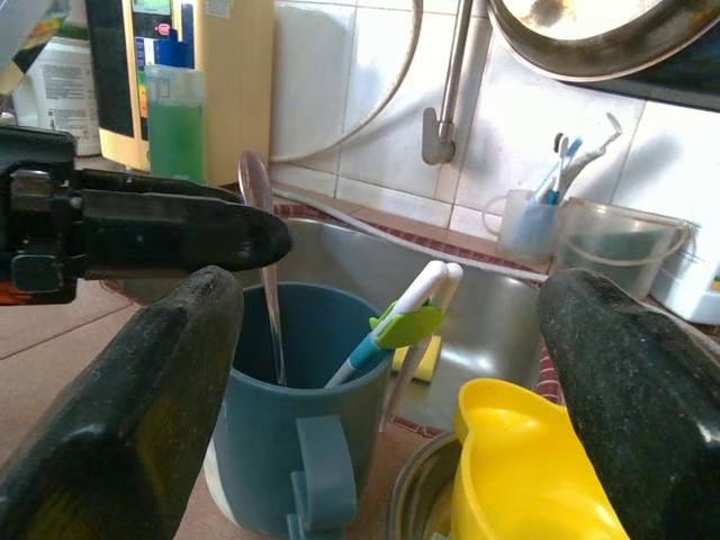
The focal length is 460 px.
The camera's distance to the surface at 597,117 is greater than its distance to the metal spoon at 273,313 by 12.2 in.
Looking through the camera, the surface at 513,225 is about 22.0 in away.
The metal spoon at 273,313 and the surface at 610,108 are 19.6 in apart.
Out of the surface at 385,113 and the surface at 610,108, closest to the camera is the surface at 610,108.
Between the surface at 113,235 and the surface at 402,216, the object deeper in the scene is the surface at 402,216.
The distance between the lens and the surface at 525,30 is 19.5 in.
The straight-line distance between the surface at 513,225 and the surface at 113,235 is 19.7 in.
